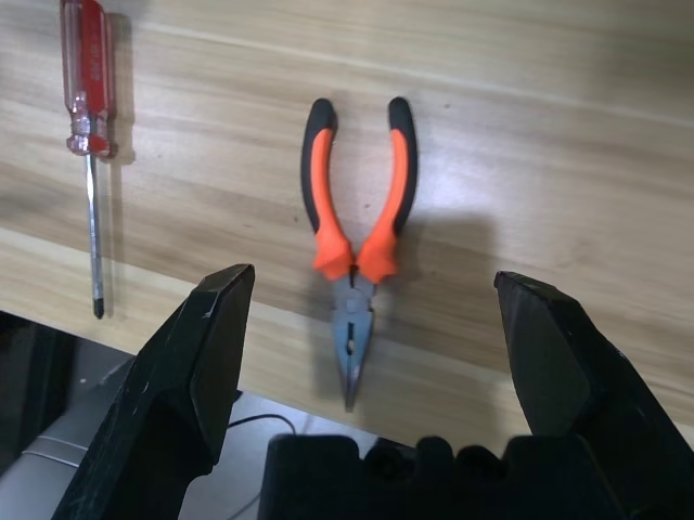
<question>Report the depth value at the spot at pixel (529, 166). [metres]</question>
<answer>0.212</answer>
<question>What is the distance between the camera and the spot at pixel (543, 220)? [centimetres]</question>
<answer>21.3</answer>
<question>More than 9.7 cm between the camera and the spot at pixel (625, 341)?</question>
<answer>Yes</answer>
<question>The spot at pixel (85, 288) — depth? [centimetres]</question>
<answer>26.6</answer>
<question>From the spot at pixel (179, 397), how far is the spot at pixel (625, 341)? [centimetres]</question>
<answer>21.8</answer>
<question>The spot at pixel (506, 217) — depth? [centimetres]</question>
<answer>21.6</answer>
